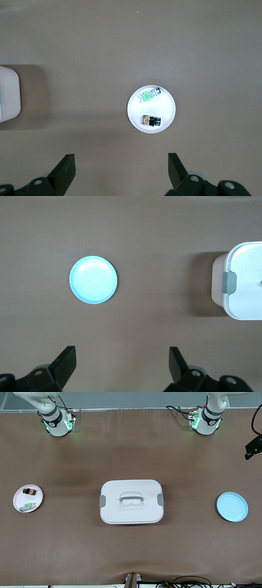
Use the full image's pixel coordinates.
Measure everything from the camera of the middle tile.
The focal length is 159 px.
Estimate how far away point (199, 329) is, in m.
0.651
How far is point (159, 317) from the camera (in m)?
0.645
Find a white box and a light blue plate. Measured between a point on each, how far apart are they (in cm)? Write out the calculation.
White box: pixel (245, 290), depth ≈ 47.4 cm
Light blue plate: pixel (93, 279), depth ≈ 62.2 cm
Difference across the image ≈ 49.6 cm
Depth difference = 62.2 − 47.4 = 14.8 cm
Distance = √(difference across the image² + depth difference²) = √(49.6² + 14.8²) = 51.8 cm
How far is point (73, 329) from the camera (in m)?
0.656
